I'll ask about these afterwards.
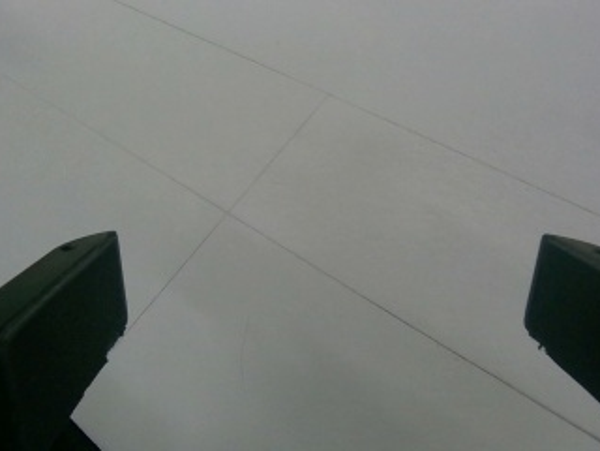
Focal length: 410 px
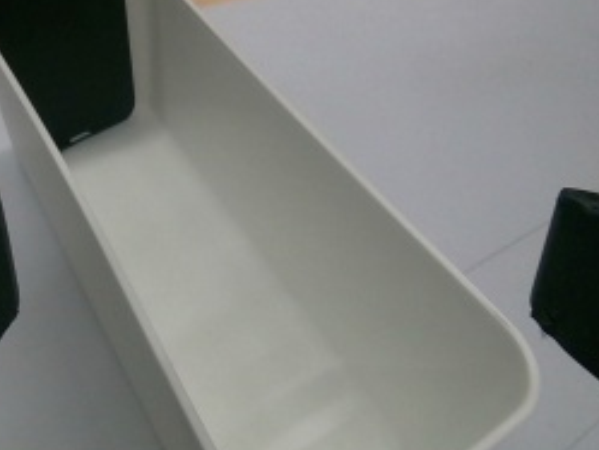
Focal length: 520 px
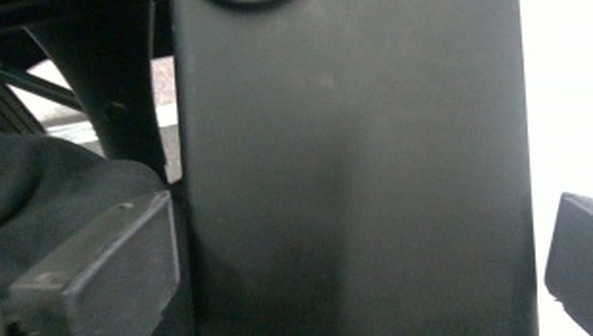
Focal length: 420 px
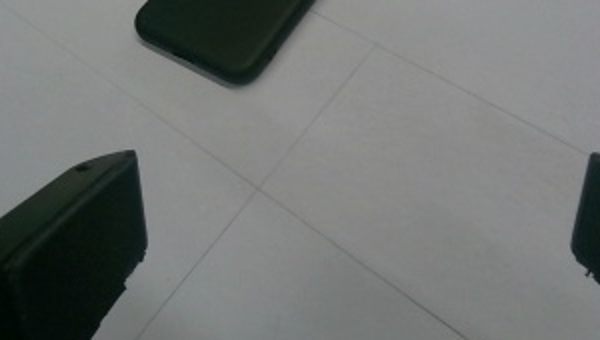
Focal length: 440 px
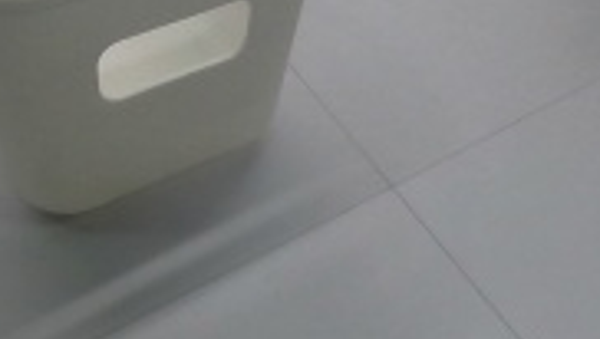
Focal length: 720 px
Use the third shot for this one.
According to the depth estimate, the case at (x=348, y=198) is 8.0 cm from the camera.
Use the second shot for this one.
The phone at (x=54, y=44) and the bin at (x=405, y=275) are 20.9 cm apart.
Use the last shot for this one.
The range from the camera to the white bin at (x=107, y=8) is 14.7 cm.
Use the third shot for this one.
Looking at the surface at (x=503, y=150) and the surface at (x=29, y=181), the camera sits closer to the surface at (x=503, y=150).
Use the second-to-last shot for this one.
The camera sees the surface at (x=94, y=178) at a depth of 7.9 cm.
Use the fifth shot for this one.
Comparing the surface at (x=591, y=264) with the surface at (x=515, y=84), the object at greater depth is the surface at (x=515, y=84).
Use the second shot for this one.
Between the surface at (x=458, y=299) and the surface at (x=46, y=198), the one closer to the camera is the surface at (x=458, y=299).
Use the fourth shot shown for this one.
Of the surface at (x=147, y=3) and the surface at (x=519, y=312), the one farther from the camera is the surface at (x=147, y=3).
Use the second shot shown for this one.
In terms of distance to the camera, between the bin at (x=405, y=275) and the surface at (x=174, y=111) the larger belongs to the surface at (x=174, y=111).
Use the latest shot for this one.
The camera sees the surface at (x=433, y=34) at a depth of 28.0 cm.
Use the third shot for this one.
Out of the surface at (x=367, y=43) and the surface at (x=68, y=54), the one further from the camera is the surface at (x=68, y=54).
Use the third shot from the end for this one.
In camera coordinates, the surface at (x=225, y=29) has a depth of 8.6 cm.
